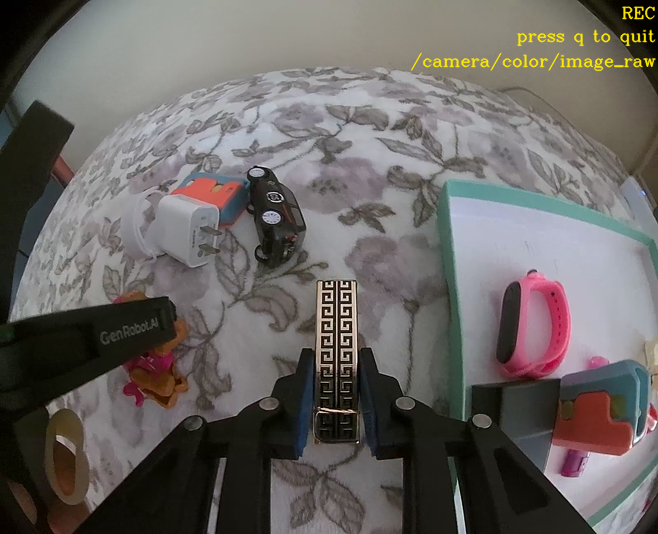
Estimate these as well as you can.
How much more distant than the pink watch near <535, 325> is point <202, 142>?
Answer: 9.9 cm
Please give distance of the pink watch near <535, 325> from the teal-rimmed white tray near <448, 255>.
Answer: 7.3 cm
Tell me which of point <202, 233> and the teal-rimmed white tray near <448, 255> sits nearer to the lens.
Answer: the teal-rimmed white tray near <448, 255>
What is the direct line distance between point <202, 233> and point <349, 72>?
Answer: 32.6 cm
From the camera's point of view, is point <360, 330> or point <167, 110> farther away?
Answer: point <167, 110>
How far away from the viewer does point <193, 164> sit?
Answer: 21.6 cm
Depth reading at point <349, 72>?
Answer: 26.8 cm
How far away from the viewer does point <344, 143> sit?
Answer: 19.1 cm
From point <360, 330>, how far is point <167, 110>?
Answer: 56.1 cm
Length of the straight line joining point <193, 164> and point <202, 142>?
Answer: 2.7 cm
